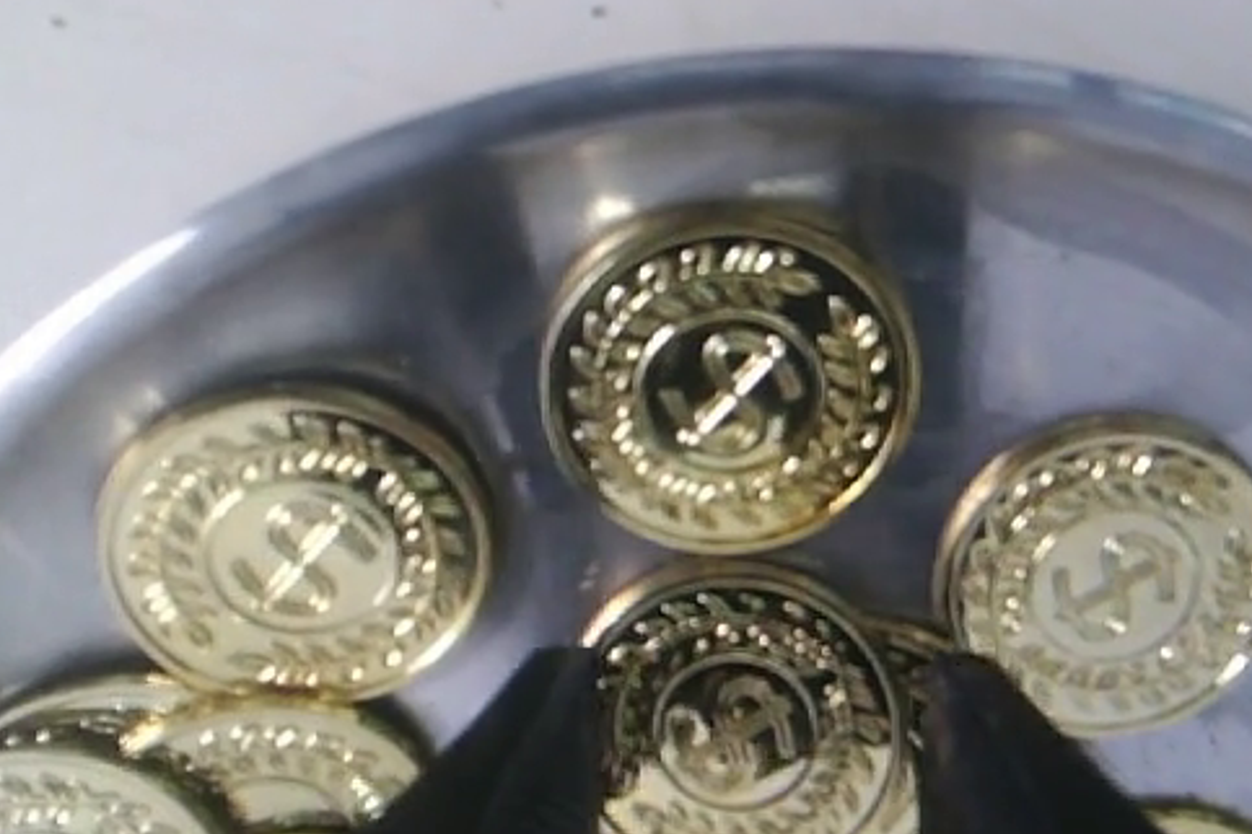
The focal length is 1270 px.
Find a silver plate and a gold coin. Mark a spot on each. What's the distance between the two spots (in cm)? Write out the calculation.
Silver plate: pixel (1105, 242), depth ~ 11.7 cm
Gold coin: pixel (729, 369), depth ~ 11.7 cm
Offset across the image ~ 3.6 cm
Depth offset = 11.7 - 11.7 = 0.0 cm
Straight-line distance = sqrt(offset across the image**2 + depth offset**2) = sqrt(3.6**2 + 0.0**2) = 3.6 cm
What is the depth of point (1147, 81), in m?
0.115
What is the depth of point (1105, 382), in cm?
12.2
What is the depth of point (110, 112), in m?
0.111
